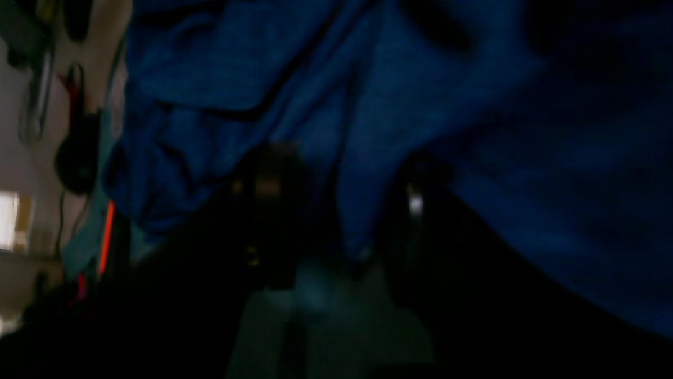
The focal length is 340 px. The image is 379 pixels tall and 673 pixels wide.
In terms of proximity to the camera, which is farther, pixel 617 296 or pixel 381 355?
pixel 381 355

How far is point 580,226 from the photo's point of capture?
8.9cm

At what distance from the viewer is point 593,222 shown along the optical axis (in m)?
0.087

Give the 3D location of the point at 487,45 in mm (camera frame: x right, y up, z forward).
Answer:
(44, 42, 98)

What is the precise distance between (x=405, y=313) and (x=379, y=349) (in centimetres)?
1.9

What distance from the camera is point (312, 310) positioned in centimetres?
15.2

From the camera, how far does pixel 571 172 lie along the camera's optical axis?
0.091 metres

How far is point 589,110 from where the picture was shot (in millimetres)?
90

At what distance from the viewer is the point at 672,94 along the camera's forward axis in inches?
3.13

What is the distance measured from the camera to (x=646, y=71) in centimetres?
8.4

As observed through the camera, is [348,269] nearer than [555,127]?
No

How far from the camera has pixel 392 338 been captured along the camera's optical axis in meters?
0.125

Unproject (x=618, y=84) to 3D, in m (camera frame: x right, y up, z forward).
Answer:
(0.073, 0.027, 0.087)

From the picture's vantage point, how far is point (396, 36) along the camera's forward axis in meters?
0.110

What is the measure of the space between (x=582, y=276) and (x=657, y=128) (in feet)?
0.131

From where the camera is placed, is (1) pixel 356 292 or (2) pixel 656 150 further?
(1) pixel 356 292

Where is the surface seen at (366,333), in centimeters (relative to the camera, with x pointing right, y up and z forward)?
(1.2, -5.6, 13.3)

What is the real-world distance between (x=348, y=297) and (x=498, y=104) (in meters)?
0.091

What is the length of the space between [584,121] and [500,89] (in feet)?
0.076
